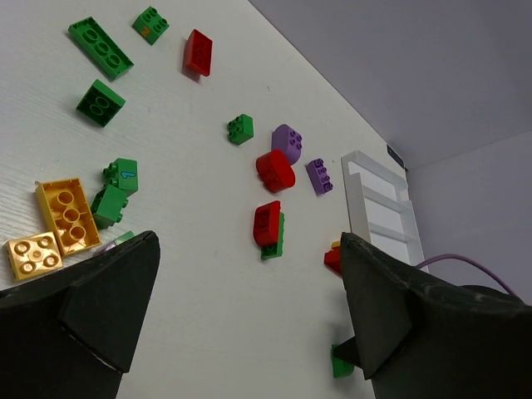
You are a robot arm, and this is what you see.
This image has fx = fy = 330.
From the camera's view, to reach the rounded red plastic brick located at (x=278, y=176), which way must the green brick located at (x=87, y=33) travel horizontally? Right.
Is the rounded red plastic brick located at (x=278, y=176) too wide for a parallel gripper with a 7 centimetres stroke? No.
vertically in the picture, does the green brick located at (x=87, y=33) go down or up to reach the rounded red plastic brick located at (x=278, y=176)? Down.
